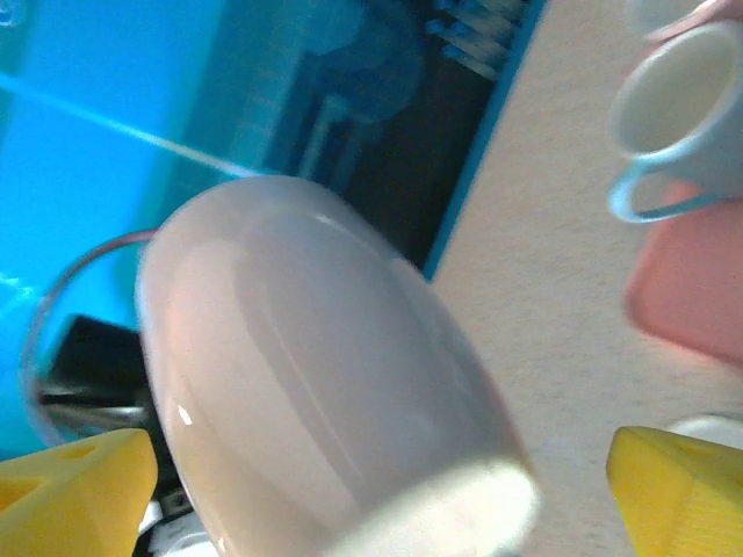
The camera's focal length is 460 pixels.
Input: Lining up with the pale pink mug — what's the left/right and up/down move for the gripper (centimetres)? Use a full sentence.
Output: Lining up the fingers on the pale pink mug means moving them 18.8 cm to the right and 9.7 cm up.
Input: In the direction the gripper is pointing, how far off is the pale pink mug (centimetres)? Use a full sentence.
Output: The approach-axis offset between the TCP and the pale pink mug is 28.1 cm.
